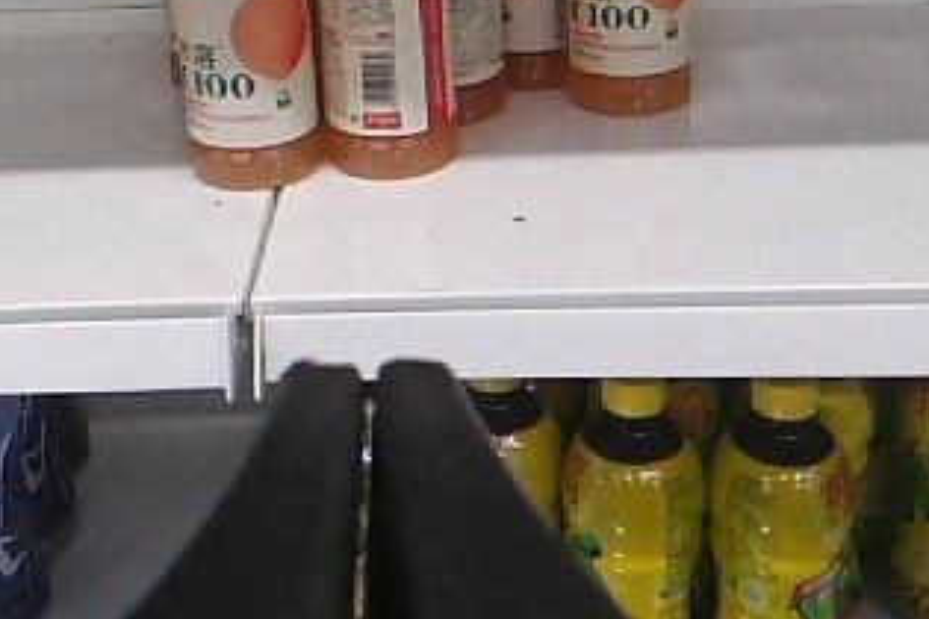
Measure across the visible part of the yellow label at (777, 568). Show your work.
Real span: about 5.3 cm
Edge pixels: (719, 568), (837, 570)
Span in the image = sqrt((837 - 719)^2 + (570 - 568)^2) = 118 px
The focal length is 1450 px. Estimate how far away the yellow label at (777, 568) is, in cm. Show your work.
Depth = focal length * real span / span in the image = 1450 * 5.3 / 118 = 65.1 cm
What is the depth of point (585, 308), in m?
0.567
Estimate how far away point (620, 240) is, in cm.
61.1
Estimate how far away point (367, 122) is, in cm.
67.1
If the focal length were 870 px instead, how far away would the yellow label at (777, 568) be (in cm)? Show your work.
Depth = focal length * real span / span in the image = 870 * 5.3 / 118 = 39.1 cm
